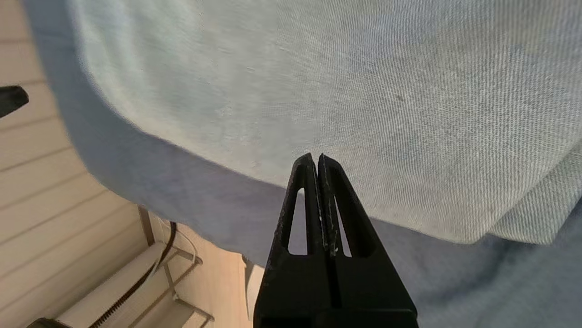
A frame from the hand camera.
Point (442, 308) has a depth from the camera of 205 mm.
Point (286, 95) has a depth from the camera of 183 mm.
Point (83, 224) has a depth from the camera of 1425 mm.
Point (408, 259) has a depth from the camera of 206 mm.
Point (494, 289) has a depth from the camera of 177 mm.
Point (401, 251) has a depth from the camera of 206 mm.
